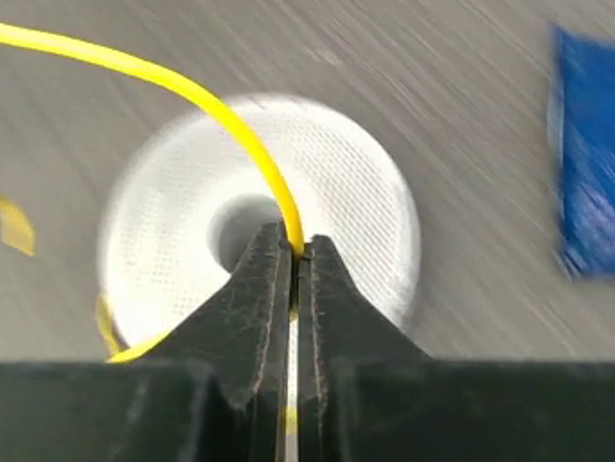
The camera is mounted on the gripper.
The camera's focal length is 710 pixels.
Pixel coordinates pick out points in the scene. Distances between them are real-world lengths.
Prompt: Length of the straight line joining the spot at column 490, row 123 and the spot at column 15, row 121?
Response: 383 mm

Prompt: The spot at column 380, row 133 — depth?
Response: 526 mm

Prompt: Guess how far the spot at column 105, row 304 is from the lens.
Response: 514 mm

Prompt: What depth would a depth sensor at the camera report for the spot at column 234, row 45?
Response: 570 mm

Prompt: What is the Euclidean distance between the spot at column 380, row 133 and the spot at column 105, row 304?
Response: 237 mm

